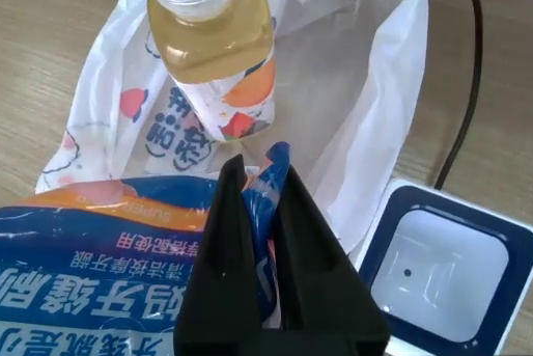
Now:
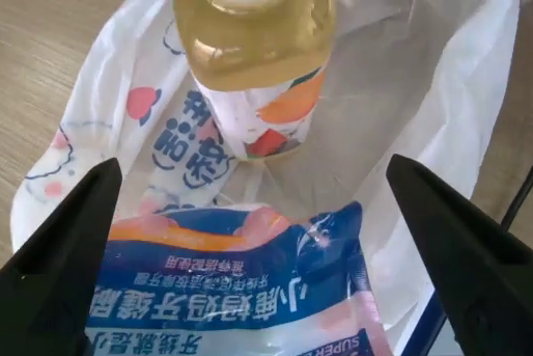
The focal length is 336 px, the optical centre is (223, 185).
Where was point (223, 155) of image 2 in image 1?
[205, 140]
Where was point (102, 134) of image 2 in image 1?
[102, 132]
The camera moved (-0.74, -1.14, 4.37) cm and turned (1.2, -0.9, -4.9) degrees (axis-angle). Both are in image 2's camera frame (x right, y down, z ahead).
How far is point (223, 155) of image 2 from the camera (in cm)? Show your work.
Match in image 1: (205, 140)
Lens distortion: small
Without the rotation = (205, 140) rotated by (-1.2, 0.9, 4.9) degrees = (214, 146)
Disparity in x = 214 - 223 = -9 px, too small to triangulate
Estimated depth ~ 25.2 cm
